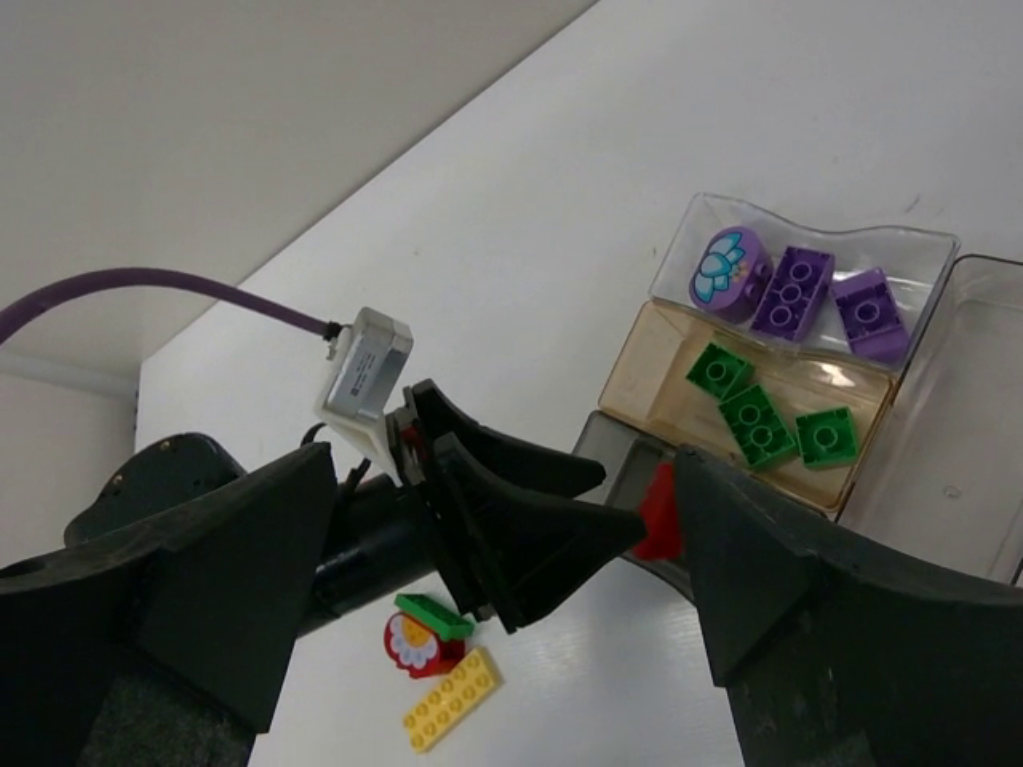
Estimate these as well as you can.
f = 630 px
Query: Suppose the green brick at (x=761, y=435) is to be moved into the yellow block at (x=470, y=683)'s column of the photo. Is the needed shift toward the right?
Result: no
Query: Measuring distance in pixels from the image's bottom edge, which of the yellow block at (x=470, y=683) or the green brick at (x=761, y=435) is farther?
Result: the green brick
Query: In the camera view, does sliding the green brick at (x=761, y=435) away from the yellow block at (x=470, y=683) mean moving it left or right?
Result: right
